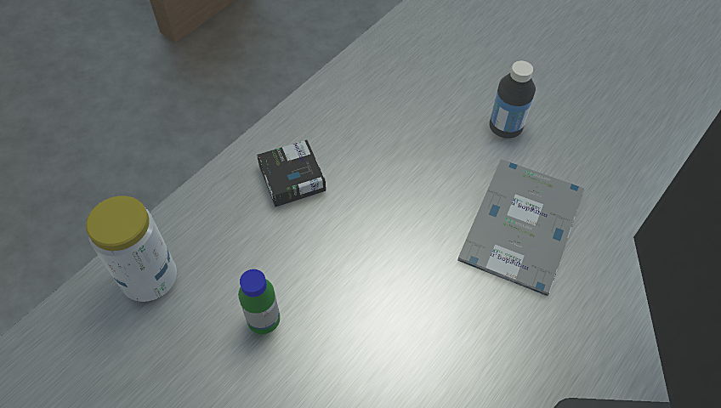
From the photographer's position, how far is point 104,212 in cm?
76.3

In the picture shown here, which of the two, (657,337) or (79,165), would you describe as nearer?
(657,337)

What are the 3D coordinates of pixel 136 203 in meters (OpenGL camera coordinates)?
(-0.265, 0.001, -0.770)

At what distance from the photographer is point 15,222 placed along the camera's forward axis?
1805 millimetres

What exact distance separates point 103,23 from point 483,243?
185.3 centimetres

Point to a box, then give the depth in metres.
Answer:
[292, 172], 0.942 metres

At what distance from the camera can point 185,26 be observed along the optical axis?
219.8 centimetres

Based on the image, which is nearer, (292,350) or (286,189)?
(292,350)

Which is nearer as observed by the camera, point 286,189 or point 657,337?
point 657,337

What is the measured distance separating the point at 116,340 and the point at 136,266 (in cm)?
11.8

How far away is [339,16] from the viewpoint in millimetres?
2283

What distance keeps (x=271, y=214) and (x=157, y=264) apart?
18.8 cm

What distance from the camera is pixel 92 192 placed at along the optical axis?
1.861 m

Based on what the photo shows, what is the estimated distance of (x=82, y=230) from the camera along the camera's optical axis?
70.48 inches

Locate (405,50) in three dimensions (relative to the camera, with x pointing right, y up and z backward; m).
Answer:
(0.077, 0.265, -1.126)

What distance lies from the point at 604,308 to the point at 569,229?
121mm

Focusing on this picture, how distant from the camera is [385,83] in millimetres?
1082

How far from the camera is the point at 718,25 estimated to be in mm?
1166
